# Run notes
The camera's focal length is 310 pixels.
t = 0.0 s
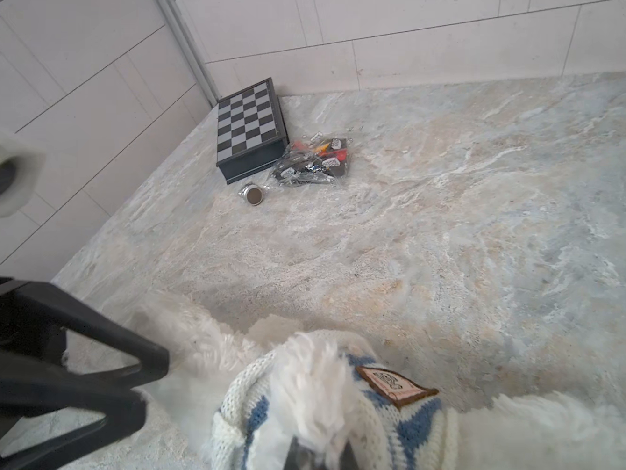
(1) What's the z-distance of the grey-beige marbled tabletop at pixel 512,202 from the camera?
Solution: 35.7 centimeters
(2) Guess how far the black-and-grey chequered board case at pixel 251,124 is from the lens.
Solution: 59.0 centimeters
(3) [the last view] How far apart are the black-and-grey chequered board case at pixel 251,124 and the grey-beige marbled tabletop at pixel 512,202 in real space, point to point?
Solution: 43.7 centimeters
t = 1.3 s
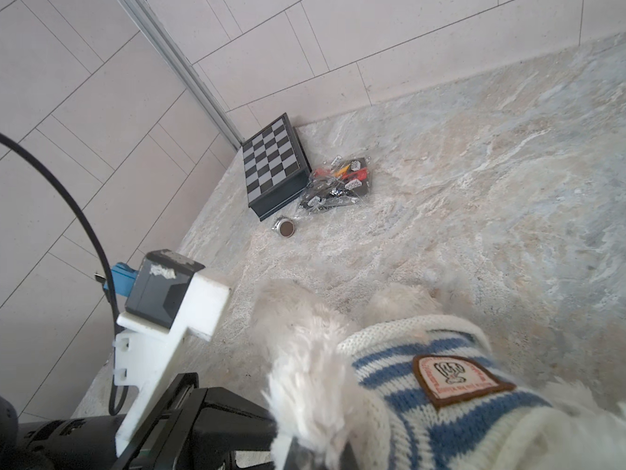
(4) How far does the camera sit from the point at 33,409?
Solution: 54.8 centimeters
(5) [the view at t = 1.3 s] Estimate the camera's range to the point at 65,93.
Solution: 61.8 centimeters
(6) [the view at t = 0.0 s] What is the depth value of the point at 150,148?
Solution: 74.0 centimeters
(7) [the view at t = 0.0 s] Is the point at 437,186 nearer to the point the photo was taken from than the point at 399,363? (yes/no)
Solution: no
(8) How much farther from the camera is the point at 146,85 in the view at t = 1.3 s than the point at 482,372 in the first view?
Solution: 47.4 centimeters
